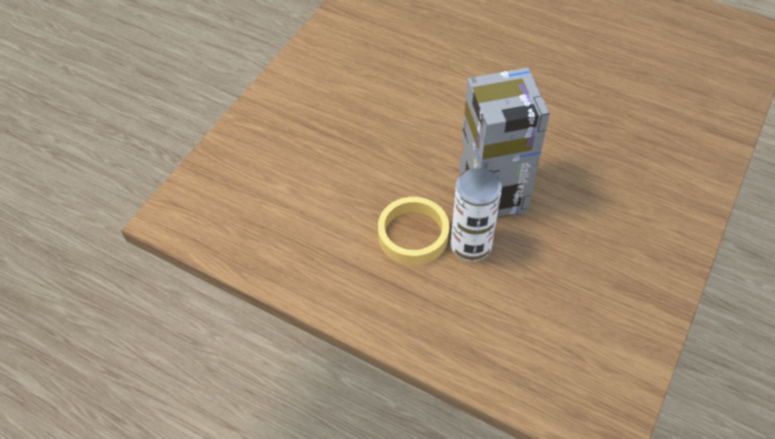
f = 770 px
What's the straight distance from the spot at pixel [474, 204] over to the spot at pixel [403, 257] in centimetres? 13.9 centimeters
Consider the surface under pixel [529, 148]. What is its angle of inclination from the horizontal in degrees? 90°
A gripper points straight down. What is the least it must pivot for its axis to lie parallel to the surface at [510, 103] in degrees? 90°
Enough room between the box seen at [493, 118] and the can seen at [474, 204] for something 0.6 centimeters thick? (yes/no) yes
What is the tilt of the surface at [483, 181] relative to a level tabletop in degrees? 0°
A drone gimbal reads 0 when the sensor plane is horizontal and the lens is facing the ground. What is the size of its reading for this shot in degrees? 35°
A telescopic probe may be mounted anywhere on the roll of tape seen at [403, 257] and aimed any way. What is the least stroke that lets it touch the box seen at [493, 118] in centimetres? 3.7 centimeters
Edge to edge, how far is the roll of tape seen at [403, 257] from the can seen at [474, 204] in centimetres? 0.5 centimeters
